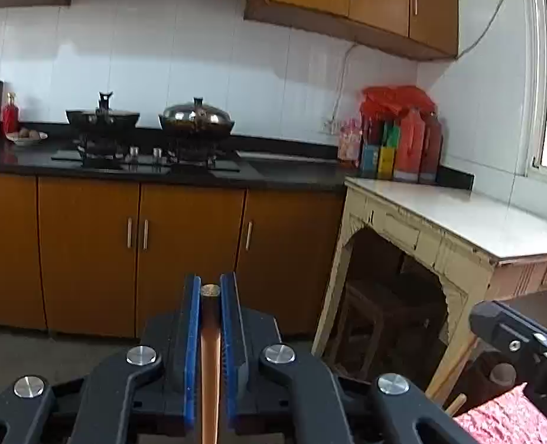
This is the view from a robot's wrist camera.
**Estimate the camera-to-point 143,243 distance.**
1.26 meters

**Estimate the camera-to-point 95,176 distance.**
1.13 meters

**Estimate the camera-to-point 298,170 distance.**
1.60 meters

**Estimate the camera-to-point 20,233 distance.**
1.09 meters

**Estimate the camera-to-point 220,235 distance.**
1.34 meters

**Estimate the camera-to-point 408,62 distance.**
2.01 meters

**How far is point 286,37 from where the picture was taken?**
1.73 meters

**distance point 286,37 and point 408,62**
0.83 meters

